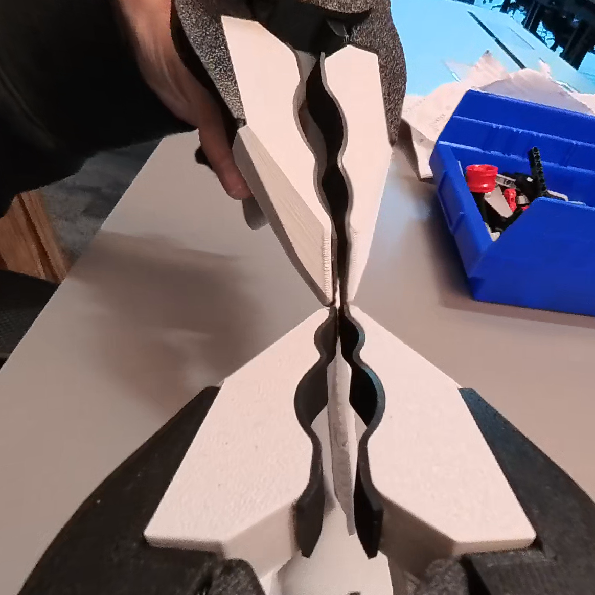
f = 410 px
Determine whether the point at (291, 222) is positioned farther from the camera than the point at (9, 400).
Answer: no
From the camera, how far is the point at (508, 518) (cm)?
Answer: 6.0 centimeters
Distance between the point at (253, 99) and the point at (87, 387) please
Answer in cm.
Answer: 18.2 centimeters
